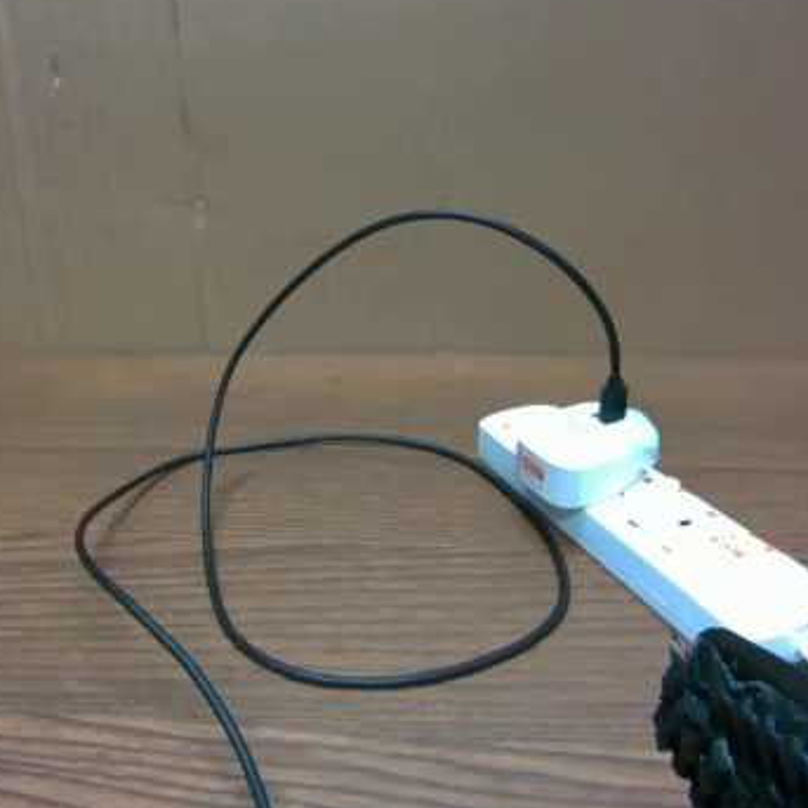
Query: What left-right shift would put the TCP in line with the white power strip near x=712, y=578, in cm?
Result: 17.3 cm to the right, roughly.
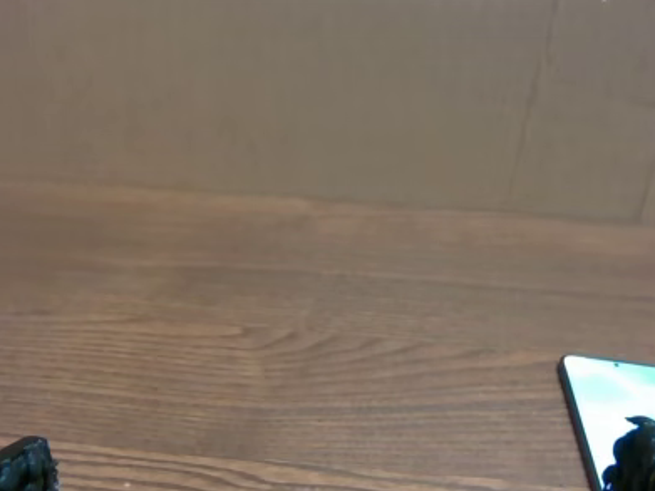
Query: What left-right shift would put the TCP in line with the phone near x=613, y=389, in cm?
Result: 19.1 cm to the right, roughly.
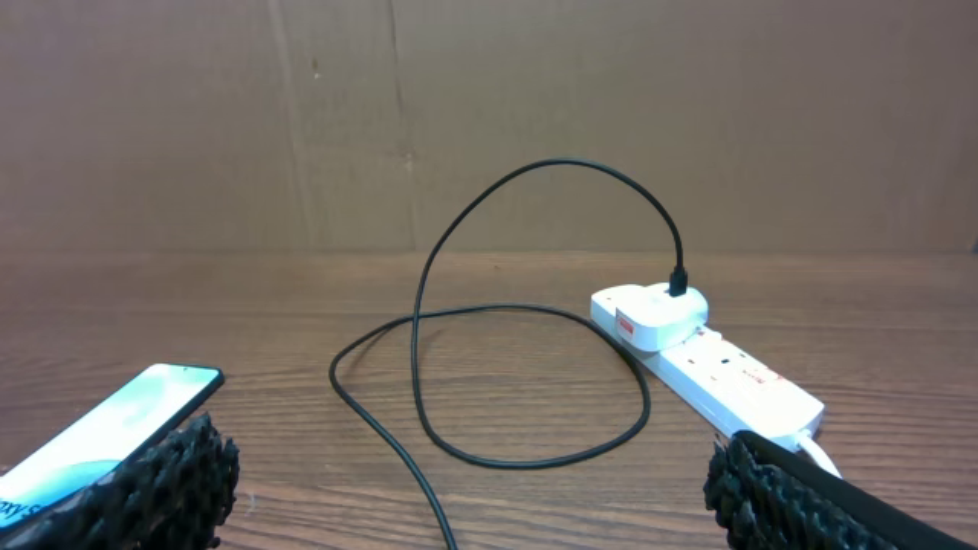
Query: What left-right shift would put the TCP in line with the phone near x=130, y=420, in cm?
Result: 26.6 cm to the left, roughly.
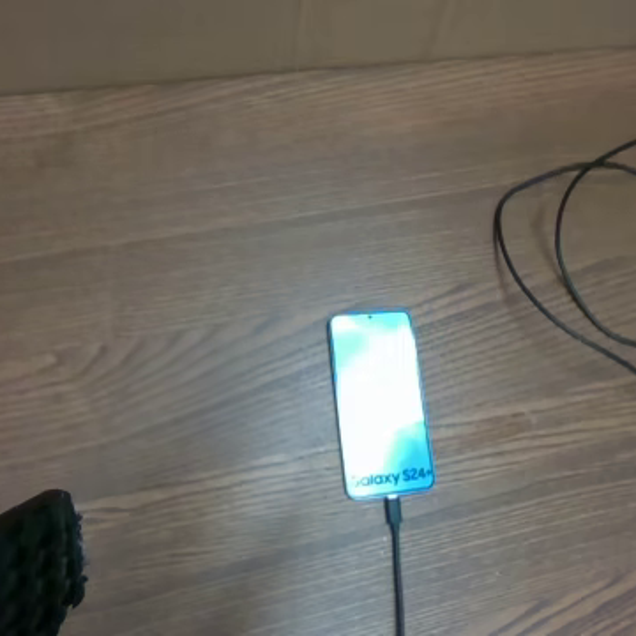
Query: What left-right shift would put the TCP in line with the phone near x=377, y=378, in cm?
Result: 1.7 cm to the right, roughly.
